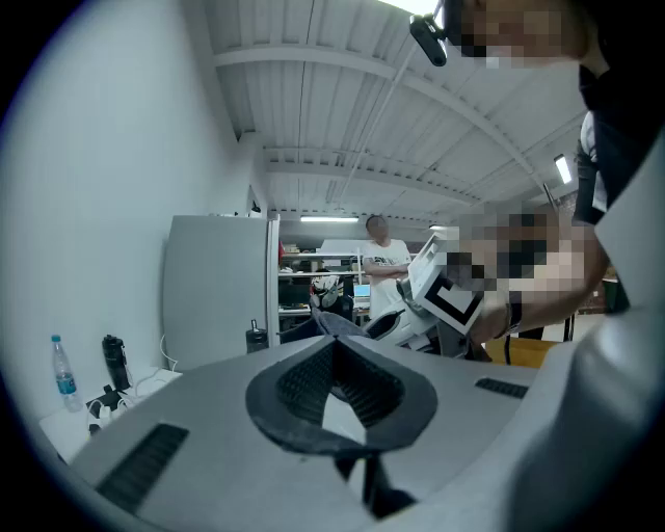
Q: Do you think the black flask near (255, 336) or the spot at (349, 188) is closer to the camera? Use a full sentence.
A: Comparing the black flask near (255, 336) with the spot at (349, 188), the nearer to the camera is the black flask near (255, 336).
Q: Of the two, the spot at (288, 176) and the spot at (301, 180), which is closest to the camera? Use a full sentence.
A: Of the spot at (301, 180) and the spot at (288, 176), the one nearer the lens is the spot at (288, 176).
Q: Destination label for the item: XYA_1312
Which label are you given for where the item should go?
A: The item should go to the place labelled XYA_1312.
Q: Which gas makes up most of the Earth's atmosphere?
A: Nitrogen
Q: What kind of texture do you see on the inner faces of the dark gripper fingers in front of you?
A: The inner faces have a fine, ridged or grid-like texture.
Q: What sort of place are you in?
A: You are indoors in a workshop or lab-like room with white walls and a ribbed, arched white ceiling.
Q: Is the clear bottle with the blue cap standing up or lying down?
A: Standing upright
